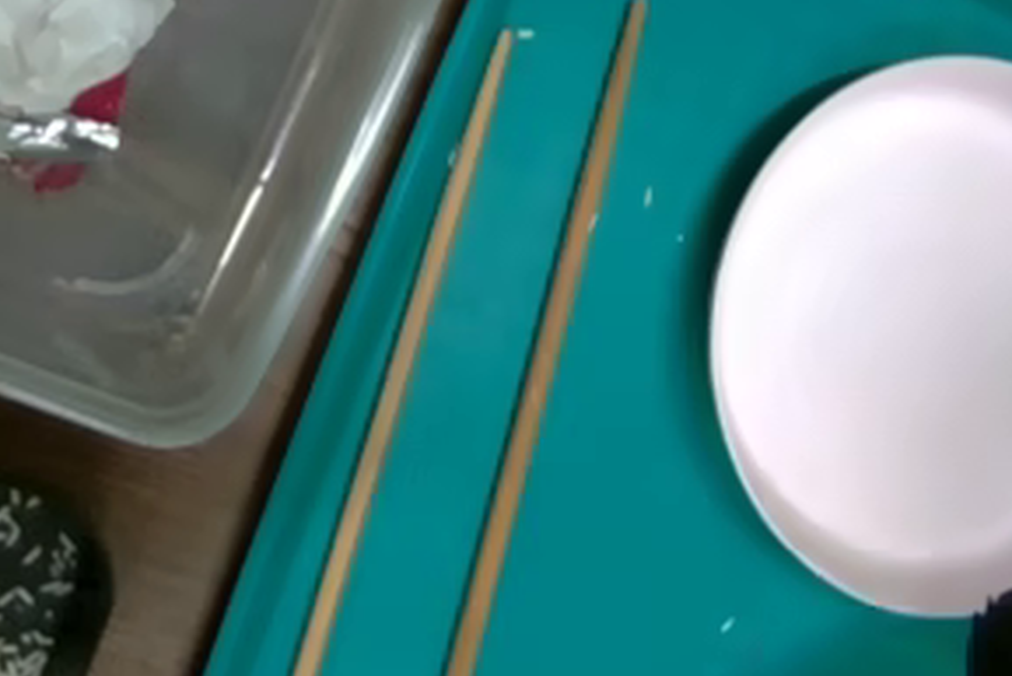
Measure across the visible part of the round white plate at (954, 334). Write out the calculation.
Actual size ≈ 18.7 cm
Edge pixels: (952, 57), (952, 614)
Size in the image = 614 − 57 = 557 px
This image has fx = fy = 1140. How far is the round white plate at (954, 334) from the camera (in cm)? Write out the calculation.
Distance = focal length × actual size ÷ size in the image = 1140 × 18.7 ÷ 557 = 38.3 cm
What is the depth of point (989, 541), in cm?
39.5
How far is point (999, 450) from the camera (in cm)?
39.8
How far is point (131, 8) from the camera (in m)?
0.292
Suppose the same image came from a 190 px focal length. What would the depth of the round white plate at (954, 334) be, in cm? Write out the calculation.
Distance = focal length × actual size ÷ size in the image = 190 × 18.7 ÷ 557 = 6.4 cm
